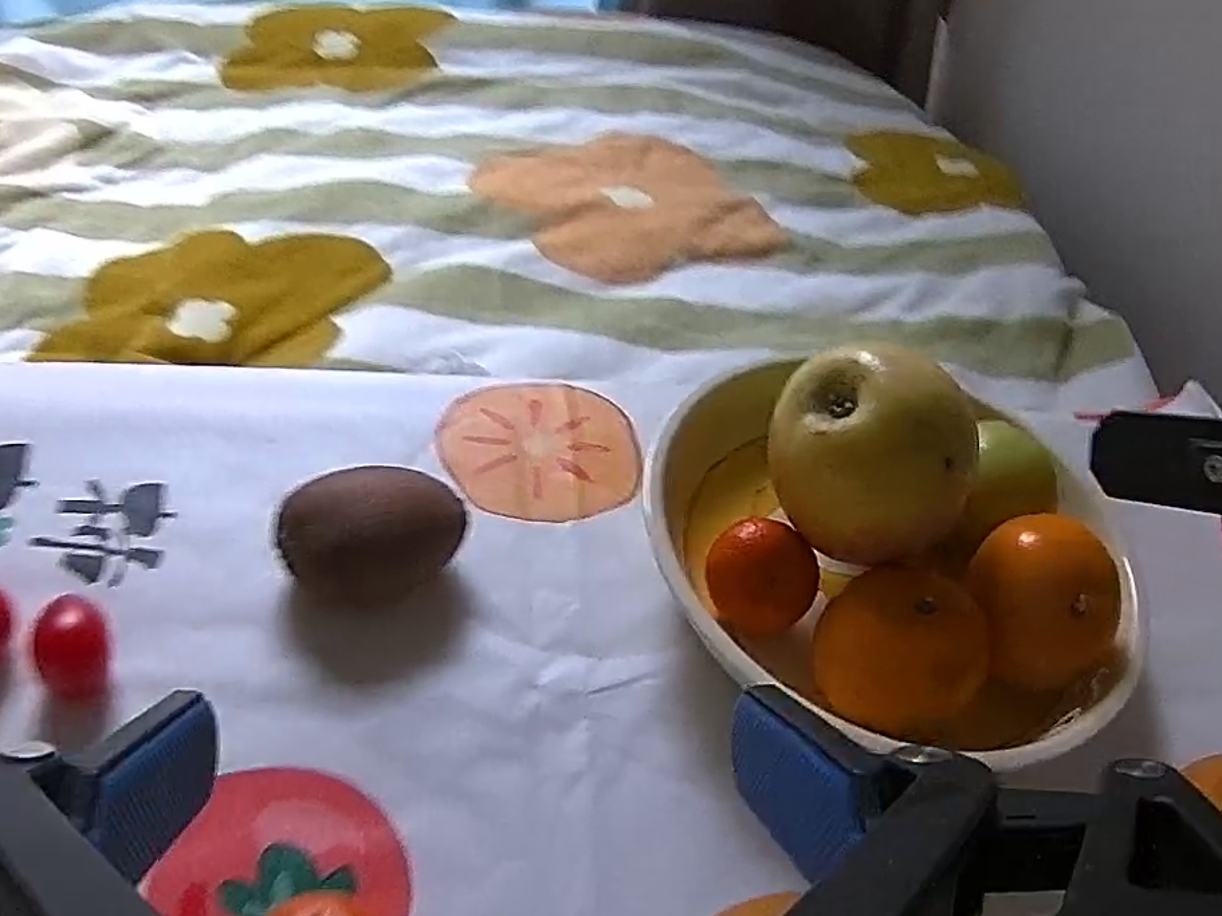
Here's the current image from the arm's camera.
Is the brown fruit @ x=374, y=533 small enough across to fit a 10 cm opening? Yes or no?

Yes.

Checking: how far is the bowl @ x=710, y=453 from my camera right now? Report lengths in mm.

388 mm.

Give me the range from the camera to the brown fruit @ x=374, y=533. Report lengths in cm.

33.1 cm.

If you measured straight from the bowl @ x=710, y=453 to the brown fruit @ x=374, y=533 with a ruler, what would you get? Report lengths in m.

0.141 m.

